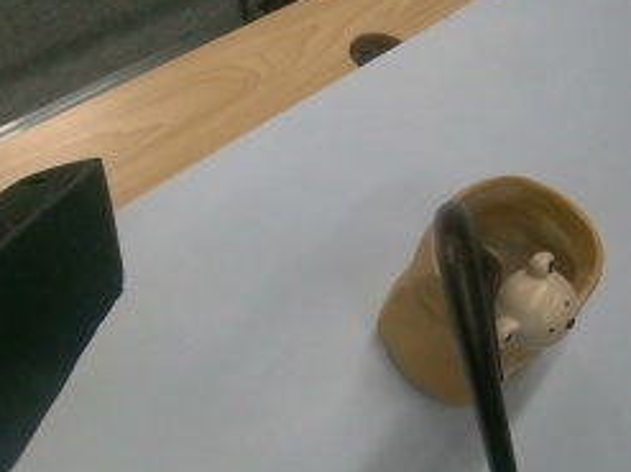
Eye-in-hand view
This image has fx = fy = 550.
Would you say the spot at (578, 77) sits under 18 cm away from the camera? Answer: no
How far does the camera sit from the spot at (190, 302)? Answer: 27.7 cm
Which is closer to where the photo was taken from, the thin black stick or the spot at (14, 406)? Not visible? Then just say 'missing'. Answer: the spot at (14, 406)
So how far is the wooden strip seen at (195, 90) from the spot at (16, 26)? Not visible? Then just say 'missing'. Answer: 115.5 cm
